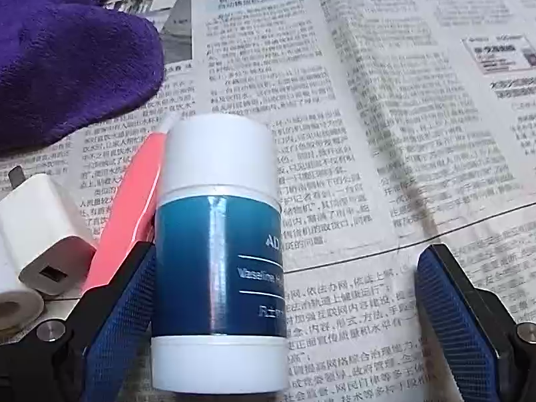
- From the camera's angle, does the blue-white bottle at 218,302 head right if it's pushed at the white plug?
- No.
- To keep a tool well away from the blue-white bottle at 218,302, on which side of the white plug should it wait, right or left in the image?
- Left.
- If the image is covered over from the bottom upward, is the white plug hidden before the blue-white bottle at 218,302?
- No.
